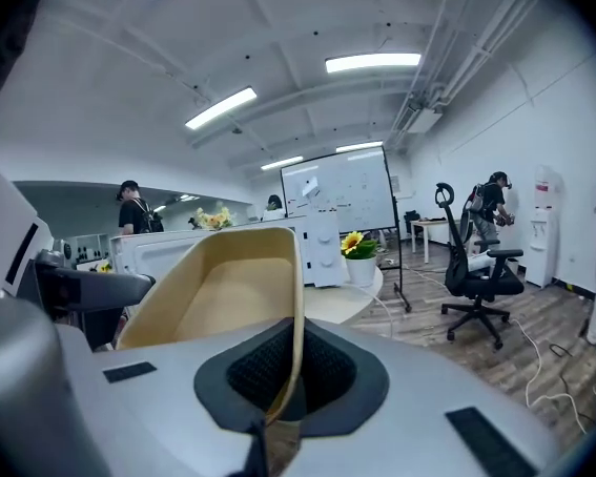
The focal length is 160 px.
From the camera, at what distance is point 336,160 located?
5.269ft

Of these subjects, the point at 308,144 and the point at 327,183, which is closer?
the point at 327,183

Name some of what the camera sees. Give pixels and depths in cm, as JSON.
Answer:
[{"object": "tan rectangular plastic food container", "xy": [221, 297], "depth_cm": 14.6}]

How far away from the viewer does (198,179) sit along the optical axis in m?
3.304

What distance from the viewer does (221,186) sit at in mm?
4064

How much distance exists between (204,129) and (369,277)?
4.090 metres

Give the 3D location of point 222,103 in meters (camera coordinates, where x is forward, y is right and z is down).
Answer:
(1.637, -1.013, -1.826)

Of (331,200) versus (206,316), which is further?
(331,200)

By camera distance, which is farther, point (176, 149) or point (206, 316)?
point (176, 149)

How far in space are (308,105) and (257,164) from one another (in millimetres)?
2480

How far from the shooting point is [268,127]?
330.0 centimetres

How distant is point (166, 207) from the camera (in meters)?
3.226

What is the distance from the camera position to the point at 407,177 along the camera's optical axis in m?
4.130

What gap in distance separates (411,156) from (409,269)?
143.75 inches

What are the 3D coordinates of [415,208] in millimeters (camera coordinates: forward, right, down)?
(4131, 3549, -907)

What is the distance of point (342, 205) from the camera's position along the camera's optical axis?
162.8 cm

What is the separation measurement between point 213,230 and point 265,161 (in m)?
4.692

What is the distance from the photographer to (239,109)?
252.9 centimetres
